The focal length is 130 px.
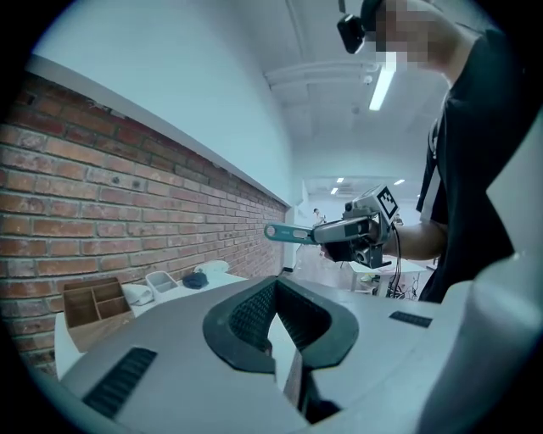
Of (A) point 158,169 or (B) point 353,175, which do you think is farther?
(B) point 353,175

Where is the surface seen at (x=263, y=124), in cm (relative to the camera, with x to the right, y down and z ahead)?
(-9.6, -91.6, 111.8)

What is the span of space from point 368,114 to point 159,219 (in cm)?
338.9

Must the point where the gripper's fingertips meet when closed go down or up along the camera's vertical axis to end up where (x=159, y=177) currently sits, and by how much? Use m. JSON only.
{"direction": "up", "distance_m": 0.216}

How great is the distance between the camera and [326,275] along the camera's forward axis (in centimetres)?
236.0

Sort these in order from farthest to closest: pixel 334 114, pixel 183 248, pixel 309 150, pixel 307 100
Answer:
pixel 309 150 → pixel 334 114 → pixel 307 100 → pixel 183 248

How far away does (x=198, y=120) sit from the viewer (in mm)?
446

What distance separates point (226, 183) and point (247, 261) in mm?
736

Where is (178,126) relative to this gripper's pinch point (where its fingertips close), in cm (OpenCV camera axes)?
(-37.1, -39.7, 25.7)

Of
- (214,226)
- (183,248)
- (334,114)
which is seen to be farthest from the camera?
(334,114)

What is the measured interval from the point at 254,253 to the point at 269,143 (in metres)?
1.202

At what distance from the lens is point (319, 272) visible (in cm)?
248.4

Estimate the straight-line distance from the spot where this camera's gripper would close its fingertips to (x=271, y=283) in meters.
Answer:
0.017

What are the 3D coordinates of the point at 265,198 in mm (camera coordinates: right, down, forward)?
(-98, -210, 1569)

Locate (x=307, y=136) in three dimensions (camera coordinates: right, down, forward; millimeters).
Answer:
(784, -1798, 2594)

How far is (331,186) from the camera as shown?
465.1 cm

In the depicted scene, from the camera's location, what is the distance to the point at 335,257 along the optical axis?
24.0cm

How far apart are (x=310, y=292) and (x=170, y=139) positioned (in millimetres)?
737

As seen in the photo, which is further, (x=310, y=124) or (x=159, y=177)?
(x=310, y=124)

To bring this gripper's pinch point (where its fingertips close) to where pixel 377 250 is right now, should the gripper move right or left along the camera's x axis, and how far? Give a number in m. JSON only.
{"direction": "right", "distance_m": 0.187}

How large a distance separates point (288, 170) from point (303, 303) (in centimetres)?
235.2

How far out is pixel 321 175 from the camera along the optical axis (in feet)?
7.948

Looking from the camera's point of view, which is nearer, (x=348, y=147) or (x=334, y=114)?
(x=334, y=114)

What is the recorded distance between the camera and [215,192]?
0.772 metres

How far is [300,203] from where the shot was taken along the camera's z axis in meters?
2.775

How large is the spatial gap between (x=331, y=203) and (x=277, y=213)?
366.1 centimetres

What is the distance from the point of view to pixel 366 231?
0.635 feet
